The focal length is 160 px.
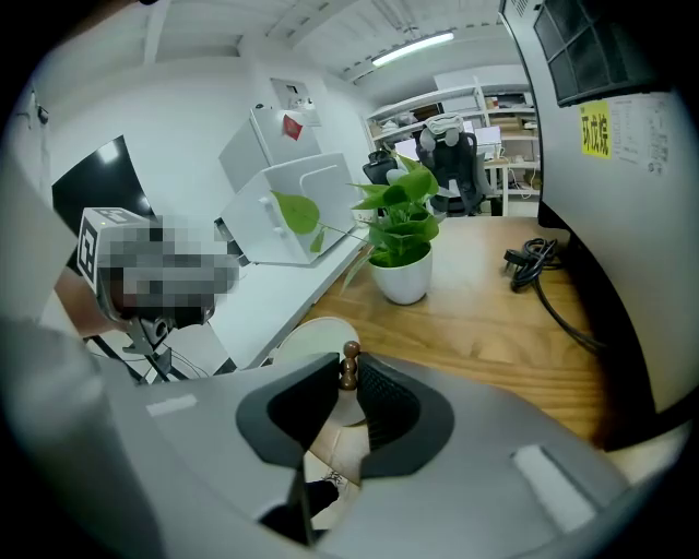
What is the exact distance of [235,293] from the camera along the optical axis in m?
0.488

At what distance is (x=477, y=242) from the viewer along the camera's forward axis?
0.313 metres

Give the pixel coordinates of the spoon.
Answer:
(347, 359)

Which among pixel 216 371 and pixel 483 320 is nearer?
pixel 483 320

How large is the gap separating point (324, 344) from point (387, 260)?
153 mm

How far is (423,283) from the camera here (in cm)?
22.7

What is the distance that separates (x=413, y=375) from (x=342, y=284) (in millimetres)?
304

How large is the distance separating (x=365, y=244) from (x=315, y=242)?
218 mm

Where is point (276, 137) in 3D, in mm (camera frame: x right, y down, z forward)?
(-441, -841, 771)

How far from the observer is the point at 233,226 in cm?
54.5

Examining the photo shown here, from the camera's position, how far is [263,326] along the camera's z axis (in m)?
0.296

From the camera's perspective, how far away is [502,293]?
19.9cm

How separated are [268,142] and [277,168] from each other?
758 millimetres

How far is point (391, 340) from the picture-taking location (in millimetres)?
219

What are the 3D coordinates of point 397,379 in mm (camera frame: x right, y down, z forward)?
(21, 46, 65)

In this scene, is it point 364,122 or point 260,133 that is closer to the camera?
point 260,133

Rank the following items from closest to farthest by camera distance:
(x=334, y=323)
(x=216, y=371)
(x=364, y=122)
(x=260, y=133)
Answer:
(x=334, y=323) < (x=260, y=133) < (x=216, y=371) < (x=364, y=122)

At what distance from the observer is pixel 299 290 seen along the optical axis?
0.359 metres
